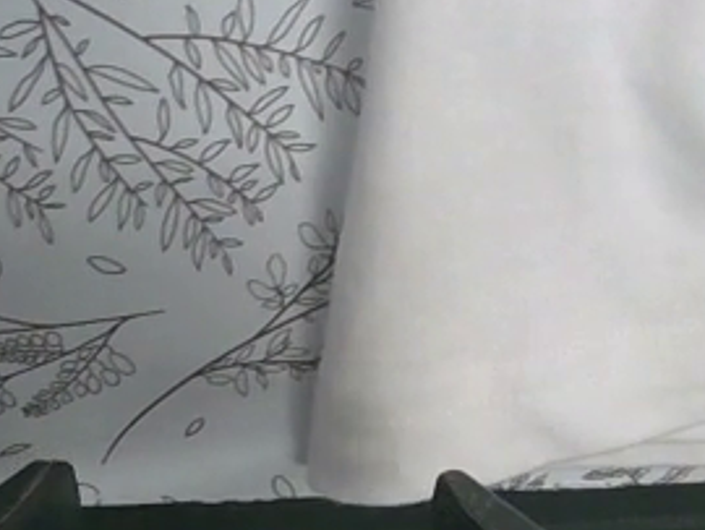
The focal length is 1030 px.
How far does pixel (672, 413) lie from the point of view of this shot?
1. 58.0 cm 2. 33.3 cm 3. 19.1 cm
3.
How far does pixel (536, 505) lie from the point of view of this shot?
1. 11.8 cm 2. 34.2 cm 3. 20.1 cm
3.
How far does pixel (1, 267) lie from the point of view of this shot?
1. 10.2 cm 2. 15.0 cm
2.
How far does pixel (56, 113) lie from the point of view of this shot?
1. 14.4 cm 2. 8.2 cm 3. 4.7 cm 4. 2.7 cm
1.
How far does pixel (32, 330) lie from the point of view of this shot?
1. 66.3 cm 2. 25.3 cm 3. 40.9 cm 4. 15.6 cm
4.
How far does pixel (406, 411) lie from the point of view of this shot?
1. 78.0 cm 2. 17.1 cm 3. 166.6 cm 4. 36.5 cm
2.
